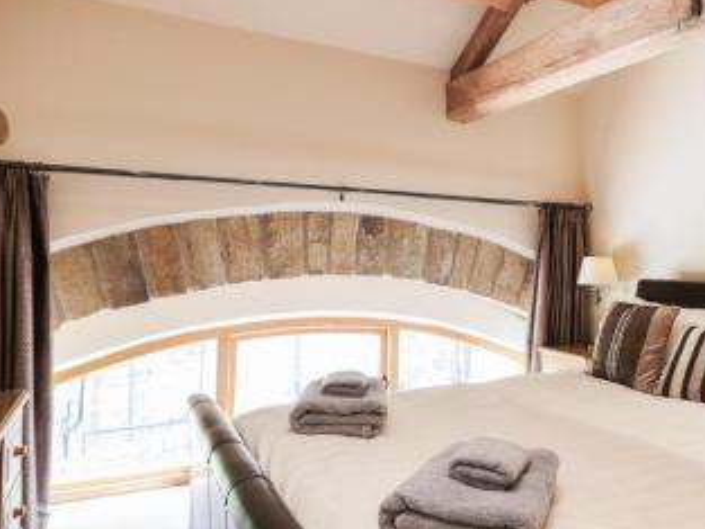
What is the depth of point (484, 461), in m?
1.394
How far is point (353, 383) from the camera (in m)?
2.123
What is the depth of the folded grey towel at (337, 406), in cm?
198.2
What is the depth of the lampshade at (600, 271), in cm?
373.8
